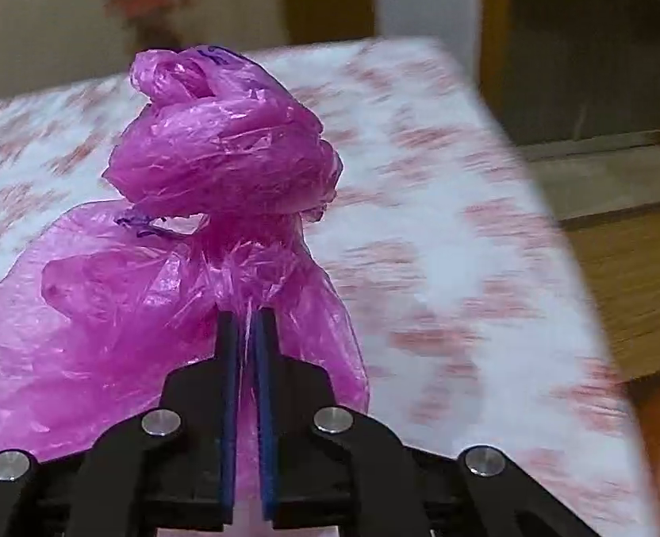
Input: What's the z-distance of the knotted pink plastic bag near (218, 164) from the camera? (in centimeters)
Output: 11.6
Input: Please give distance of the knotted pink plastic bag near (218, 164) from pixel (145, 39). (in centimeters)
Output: 44.5
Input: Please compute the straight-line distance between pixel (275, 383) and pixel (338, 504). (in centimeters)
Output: 3.1
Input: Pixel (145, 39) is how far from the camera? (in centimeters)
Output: 46.3
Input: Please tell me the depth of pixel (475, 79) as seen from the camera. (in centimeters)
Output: 88.6
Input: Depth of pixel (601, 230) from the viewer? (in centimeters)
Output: 126.5
